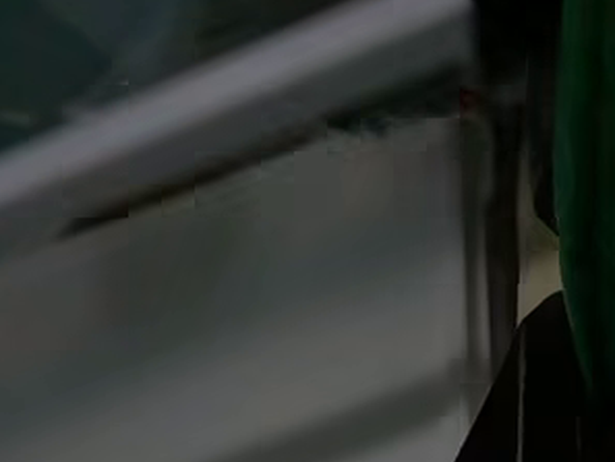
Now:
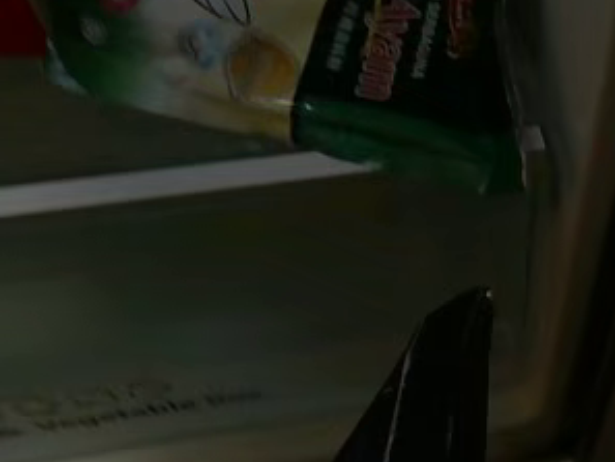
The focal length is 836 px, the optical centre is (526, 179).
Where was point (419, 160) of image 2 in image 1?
out of view
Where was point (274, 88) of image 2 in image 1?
out of view
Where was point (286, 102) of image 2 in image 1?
out of view
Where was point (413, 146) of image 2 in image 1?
out of view
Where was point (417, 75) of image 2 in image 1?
out of view
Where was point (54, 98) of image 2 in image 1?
out of view
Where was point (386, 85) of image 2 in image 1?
out of view
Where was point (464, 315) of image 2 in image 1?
on the gripper
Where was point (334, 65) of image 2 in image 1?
out of view
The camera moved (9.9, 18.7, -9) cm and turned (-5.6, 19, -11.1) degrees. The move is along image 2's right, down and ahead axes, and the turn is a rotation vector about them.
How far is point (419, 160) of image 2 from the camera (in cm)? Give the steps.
Match in image 1: out of view, so can't triangulate
Depth ≈ 31.3 cm
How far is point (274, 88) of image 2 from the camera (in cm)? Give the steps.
Match in image 1: out of view, so can't triangulate
Depth ≈ 30.3 cm
